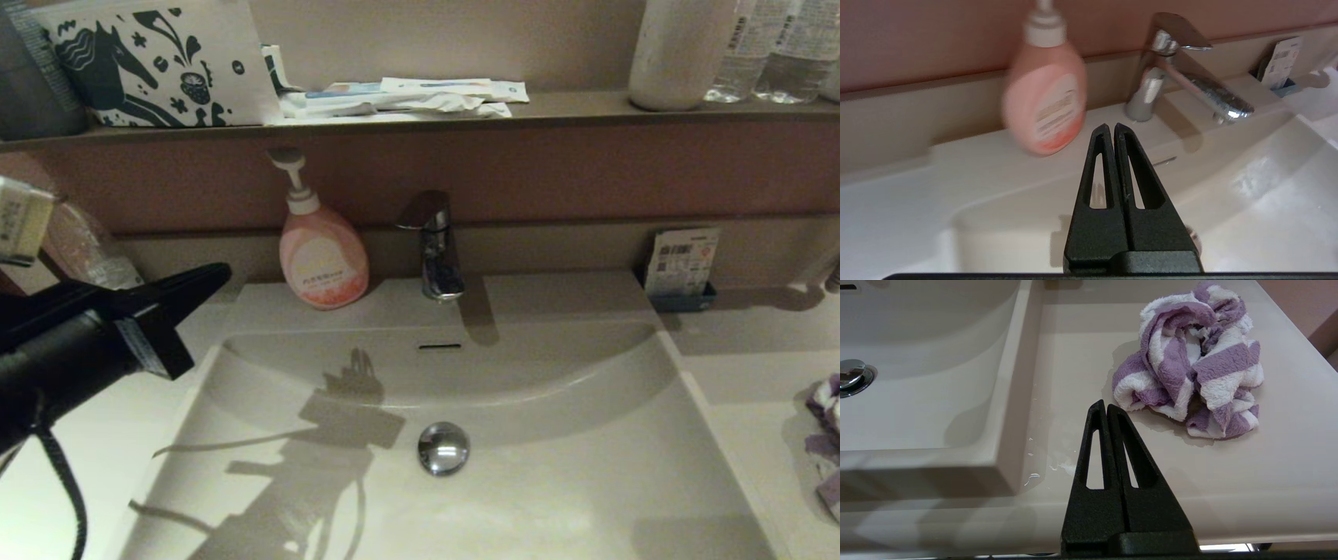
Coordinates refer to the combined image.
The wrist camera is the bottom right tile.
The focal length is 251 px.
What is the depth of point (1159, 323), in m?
0.224
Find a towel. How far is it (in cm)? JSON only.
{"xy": [1190, 369], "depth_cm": 23.0}
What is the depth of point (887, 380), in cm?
37.6
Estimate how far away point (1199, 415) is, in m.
0.239
